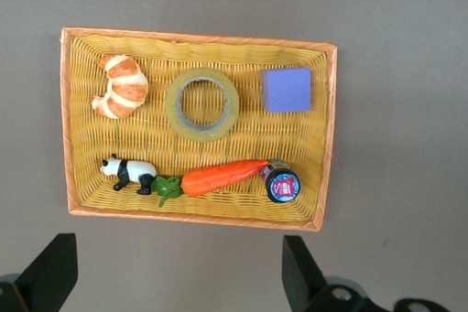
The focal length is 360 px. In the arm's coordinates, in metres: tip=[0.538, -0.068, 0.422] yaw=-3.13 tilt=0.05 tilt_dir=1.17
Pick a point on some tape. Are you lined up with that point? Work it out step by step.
Tape: pixel (195, 132)
Where the gripper would land: (200, 129)
Error right in the picture ≈ -0.007 m
Error up in the picture ≈ -0.002 m
Picture right, in the arm's axes = (cos(yaw), sin(yaw)) = (cos(-3.13), sin(-3.13)) = (-1.000, -0.012)
Picture up, in the arm's axes = (-sin(yaw), cos(yaw)) = (0.012, -1.000)
Move = error right × picture right + error up × picture up = -0.007 × (-1.000, -0.012) + (-0.002) × (0.012, -1.000) = (0.007, 0.002) m
Target = tip + move = (0.538, -0.068) + (0.007, 0.002) = (0.545, -0.066) m
Length of the move = √(0.007² + 0.002²) = 0.007 m
Lined up (within 0.02 m)? 0.007 < 0.02, so yes
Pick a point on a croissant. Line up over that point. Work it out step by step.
Croissant: pixel (126, 91)
Where the gripper would land: (200, 129)
Error right in the picture ≈ -0.106 m
Error up in the picture ≈ 0.060 m
Picture right, in the arm's axes = (cos(yaw), sin(yaw)) = (cos(-3.13), sin(-3.13)) = (-1.000, -0.012)
Picture up, in the arm's axes = (-sin(yaw), cos(yaw)) = (0.012, -1.000)
Move = error right × picture right + error up × picture up = -0.106 × (-1.000, -0.012) + 0.060 × (0.012, -1.000) = (0.107, -0.059) m
Target = tip + move = (0.538, -0.068) + (0.107, -0.059) = (0.645, -0.127) m
Length of the move = √(0.107² + (-0.059)²) = 0.122 m
Lined up already (within 0.02 m)? 0.122 ≥ 0.02, so no
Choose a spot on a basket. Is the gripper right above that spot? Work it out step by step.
Basket: pixel (295, 137)
Where the gripper would land: (200, 129)
Error right in the picture ≈ 0.153 m
Error up in the picture ≈ -0.022 m
Picture right, in the arm's axes = (cos(yaw), sin(yaw)) = (cos(-3.13), sin(-3.13)) = (-1.000, -0.012)
Picture up, in the arm's axes = (-sin(yaw), cos(yaw)) = (0.012, -1.000)
Move = error right × picture right + error up × picture up = 0.153 × (-1.000, -0.012) + (-0.022) × (0.012, -1.000) = (-0.153, 0.020) m
Target = tip + move = (0.538, -0.068) + (-0.153, 0.020) = (0.385, -0.048) m
Length of the move = √((-0.153)² + 0.020²) = 0.154 m
Lined up (within 0.02 m)? 0.154 ≥ 0.02, so no
